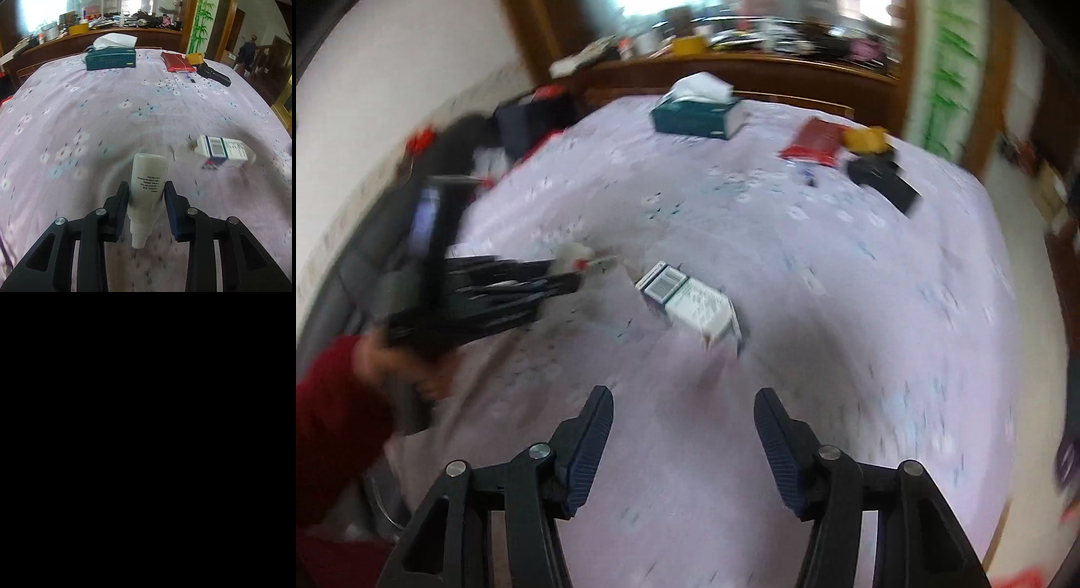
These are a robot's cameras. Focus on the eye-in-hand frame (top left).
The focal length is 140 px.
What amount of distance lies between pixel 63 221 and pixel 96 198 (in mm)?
92

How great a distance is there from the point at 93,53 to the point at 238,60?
3067 mm

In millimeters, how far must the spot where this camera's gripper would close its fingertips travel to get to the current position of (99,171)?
74

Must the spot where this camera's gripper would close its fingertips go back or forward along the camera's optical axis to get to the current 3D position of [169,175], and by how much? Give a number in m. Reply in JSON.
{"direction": "forward", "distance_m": 0.046}

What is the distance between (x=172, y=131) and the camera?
21.9 centimetres

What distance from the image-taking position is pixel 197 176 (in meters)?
0.177

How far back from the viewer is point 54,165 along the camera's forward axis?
0.549 ft

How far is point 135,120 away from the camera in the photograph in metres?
0.227

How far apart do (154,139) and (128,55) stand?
27.2cm

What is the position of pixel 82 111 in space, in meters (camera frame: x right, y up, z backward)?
(-0.118, 0.065, -0.234)

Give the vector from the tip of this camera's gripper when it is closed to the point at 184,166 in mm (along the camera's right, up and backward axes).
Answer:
(52, 10, -55)

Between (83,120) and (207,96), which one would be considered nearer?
(83,120)

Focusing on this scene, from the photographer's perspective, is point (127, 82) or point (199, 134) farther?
point (127, 82)

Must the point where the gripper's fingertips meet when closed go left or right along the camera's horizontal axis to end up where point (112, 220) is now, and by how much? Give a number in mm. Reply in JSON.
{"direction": "left", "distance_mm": 20}

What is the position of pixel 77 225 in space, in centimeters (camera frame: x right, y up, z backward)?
(-4.1, -4.7, -6.5)

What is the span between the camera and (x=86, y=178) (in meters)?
0.163

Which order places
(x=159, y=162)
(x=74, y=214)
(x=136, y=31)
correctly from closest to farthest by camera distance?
(x=159, y=162)
(x=74, y=214)
(x=136, y=31)

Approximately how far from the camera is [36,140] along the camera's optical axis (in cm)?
18.8

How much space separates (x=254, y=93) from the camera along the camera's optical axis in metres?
0.373

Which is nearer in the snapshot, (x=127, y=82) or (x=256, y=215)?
(x=256, y=215)

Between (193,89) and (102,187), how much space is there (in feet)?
0.963

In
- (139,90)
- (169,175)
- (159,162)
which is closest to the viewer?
(159,162)

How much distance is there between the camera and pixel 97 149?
0.191 meters

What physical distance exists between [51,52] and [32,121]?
612 mm

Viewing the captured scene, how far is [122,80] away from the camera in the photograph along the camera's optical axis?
30.5cm

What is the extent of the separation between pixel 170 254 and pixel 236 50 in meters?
4.810

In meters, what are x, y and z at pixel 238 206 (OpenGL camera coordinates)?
(0.133, -0.086, -0.151)
